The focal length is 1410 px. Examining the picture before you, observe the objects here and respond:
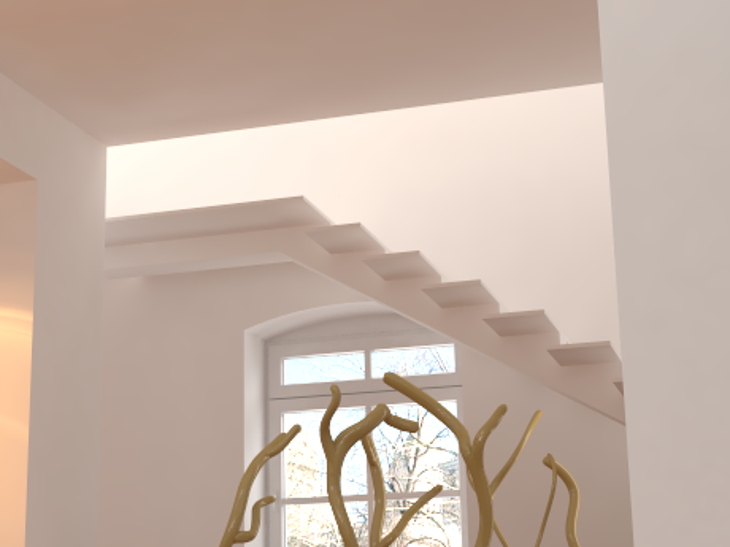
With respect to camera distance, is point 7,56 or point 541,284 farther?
point 541,284

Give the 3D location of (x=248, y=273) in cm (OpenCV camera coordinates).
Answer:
(-69, 0, 838)

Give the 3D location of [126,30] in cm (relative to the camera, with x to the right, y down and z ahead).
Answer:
(-102, -104, 604)

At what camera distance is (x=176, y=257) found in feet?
25.5

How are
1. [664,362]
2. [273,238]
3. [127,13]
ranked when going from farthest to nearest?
[273,238] > [127,13] > [664,362]

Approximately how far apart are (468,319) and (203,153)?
2310mm

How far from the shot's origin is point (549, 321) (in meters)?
6.81

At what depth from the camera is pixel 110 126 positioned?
23.4 ft

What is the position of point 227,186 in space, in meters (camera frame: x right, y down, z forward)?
(-0.83, -0.53, 8.55)

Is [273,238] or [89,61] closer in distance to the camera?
[89,61]

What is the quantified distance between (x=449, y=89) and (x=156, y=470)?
300 centimetres

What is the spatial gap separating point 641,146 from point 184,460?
7.21 metres

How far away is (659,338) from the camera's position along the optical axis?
1180 mm

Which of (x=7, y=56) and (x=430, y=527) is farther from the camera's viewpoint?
(x=430, y=527)

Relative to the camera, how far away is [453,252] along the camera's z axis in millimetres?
8038

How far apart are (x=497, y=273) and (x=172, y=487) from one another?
2267 millimetres

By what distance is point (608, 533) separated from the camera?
24.3 ft

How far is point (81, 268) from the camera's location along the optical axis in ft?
23.1

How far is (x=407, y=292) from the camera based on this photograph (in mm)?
7348

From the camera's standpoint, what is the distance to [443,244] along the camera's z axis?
8064mm

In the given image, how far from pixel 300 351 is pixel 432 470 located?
6.20ft

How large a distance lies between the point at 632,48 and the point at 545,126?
6891mm

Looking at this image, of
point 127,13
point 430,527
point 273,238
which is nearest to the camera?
point 127,13
